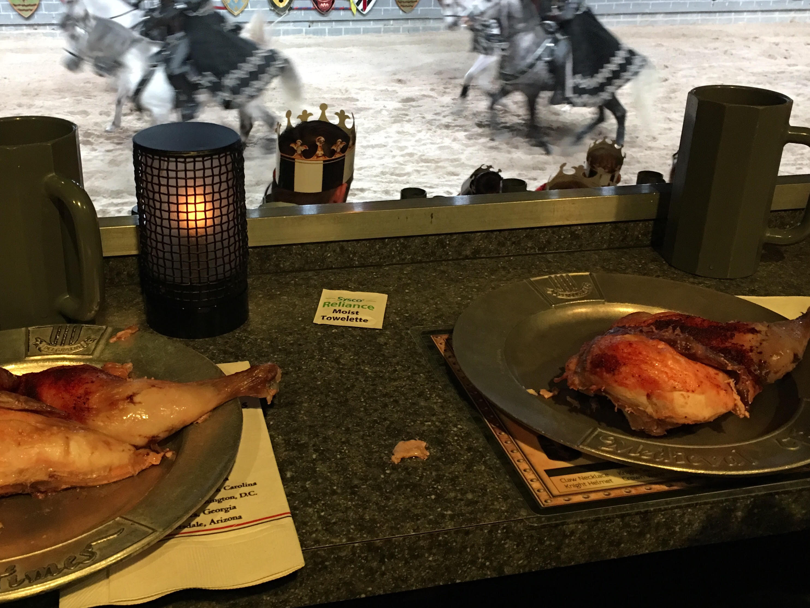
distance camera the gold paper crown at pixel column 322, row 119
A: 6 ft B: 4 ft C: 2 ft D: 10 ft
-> D: 10 ft
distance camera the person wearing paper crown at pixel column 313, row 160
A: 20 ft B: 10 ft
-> B: 10 ft
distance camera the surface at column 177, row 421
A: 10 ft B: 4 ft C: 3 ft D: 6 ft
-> D: 6 ft
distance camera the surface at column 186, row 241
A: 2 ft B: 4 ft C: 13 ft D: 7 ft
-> D: 7 ft
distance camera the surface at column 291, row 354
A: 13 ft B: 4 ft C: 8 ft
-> C: 8 ft
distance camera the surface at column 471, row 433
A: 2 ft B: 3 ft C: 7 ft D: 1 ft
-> C: 7 ft
